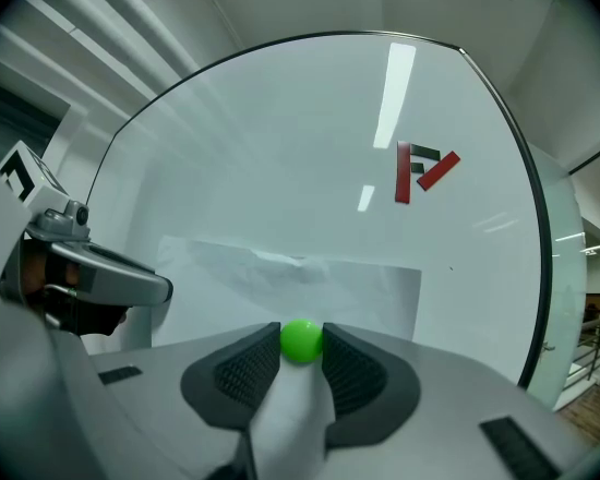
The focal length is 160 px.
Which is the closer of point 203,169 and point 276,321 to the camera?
point 276,321

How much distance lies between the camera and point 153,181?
0.628 feet

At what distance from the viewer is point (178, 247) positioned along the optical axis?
0.15m

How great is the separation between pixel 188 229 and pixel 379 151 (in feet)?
0.63

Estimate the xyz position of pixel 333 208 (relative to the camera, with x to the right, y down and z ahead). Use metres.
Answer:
(0.024, -0.022, 0.116)

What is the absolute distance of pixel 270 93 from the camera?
0.529 ft

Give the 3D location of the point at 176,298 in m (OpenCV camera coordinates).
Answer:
(-0.125, 0.059, 0.139)

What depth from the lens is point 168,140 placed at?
0.674 feet

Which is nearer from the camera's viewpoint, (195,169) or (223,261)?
(223,261)

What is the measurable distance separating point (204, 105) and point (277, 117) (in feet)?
0.54

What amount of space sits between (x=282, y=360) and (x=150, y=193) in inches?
10.74

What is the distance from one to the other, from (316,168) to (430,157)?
9.4 cm

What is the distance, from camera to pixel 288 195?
0.13m

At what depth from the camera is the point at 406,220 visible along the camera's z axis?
0.10 metres

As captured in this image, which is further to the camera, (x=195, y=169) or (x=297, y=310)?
(x=195, y=169)

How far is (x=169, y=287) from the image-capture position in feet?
0.41

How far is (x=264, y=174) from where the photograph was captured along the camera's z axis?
137 mm
